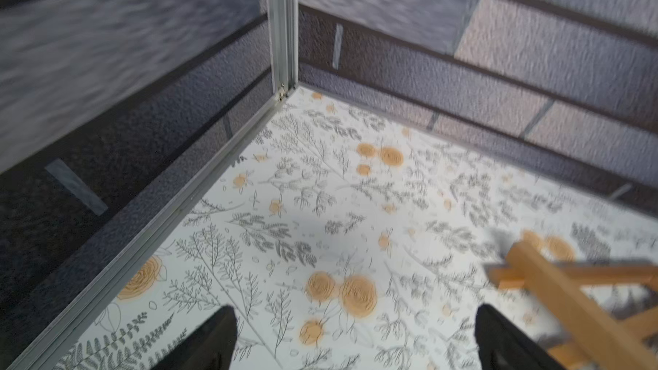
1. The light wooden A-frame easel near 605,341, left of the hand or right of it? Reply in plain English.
To grasp the light wooden A-frame easel near 605,341, the jaws have to slide right.
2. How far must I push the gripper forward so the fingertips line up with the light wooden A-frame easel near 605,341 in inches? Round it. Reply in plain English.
The axial distance from the jaws to the light wooden A-frame easel near 605,341 is 3 inches.
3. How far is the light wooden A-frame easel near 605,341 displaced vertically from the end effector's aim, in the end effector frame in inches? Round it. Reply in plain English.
In end-effector coordinates, the vertical delta from the gripper's pointing axis to the light wooden A-frame easel near 605,341 is 5 inches down.
